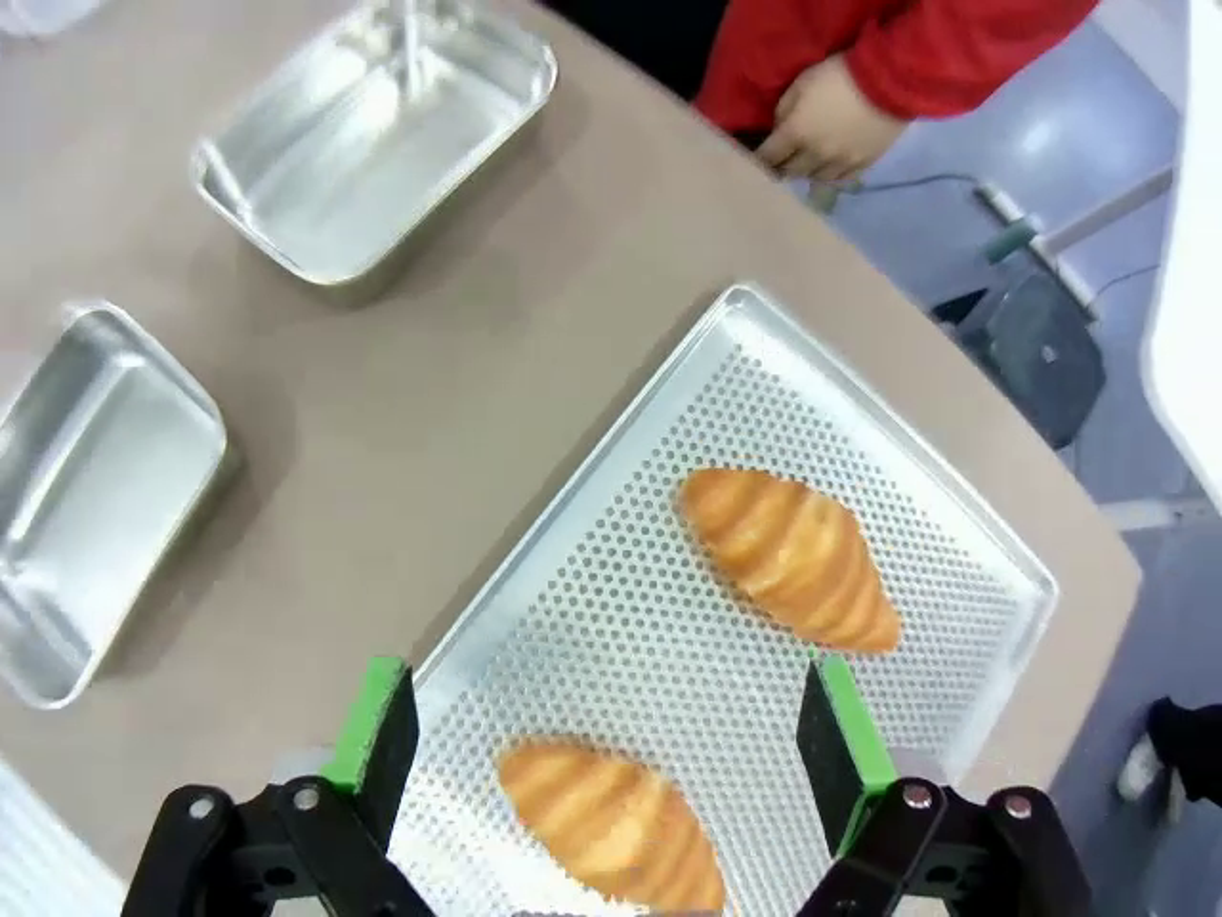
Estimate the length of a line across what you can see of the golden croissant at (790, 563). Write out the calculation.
Real size ≈ 6.7 cm
Edges: (754, 602), (843, 507)
Size in pixels = √((843 - 754)² + (602 - 507)²) = 130 px
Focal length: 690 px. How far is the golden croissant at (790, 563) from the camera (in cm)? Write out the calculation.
Distance = focal length × real size / size in pixels = 690 × 6.7 / 130 = 35.6 cm
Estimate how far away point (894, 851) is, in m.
0.078
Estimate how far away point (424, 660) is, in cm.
33.4
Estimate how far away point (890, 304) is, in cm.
41.5
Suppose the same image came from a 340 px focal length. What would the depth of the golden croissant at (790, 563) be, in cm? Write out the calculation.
Distance = focal length × real size / size in pixels = 340 × 6.7 / 130 = 17.5 cm
